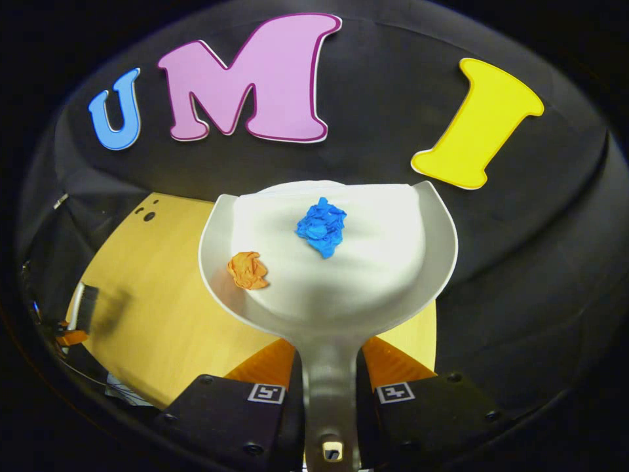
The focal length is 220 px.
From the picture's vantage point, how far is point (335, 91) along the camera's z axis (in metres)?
0.23

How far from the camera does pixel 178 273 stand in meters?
0.44

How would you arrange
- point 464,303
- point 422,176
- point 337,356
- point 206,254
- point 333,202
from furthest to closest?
point 464,303 → point 422,176 → point 333,202 → point 206,254 → point 337,356

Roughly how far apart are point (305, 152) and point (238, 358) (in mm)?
449

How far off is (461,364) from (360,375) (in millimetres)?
723

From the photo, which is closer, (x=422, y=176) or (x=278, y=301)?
(x=278, y=301)

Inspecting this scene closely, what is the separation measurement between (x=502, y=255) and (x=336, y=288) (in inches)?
24.06

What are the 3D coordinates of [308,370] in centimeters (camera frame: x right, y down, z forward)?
(-0.5, 8.7, 9.7)

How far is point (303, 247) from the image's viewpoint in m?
0.19

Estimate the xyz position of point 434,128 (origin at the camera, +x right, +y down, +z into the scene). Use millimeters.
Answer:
(176, -188, 239)

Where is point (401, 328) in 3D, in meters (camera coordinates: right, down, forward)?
(0.175, 0.214, 0.361)

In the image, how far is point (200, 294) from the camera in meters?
0.41

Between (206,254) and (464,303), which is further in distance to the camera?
(464,303)

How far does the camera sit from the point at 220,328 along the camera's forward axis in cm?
35.9

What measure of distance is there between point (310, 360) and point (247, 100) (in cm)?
37.6

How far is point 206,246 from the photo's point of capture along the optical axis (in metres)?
0.16

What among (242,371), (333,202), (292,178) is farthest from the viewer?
(292,178)

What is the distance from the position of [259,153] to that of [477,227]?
1.694ft

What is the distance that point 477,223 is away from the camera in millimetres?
378

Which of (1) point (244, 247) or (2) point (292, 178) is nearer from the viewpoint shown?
(1) point (244, 247)

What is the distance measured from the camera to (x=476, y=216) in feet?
1.19

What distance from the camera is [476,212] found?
13.90 inches

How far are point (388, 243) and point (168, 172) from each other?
603mm
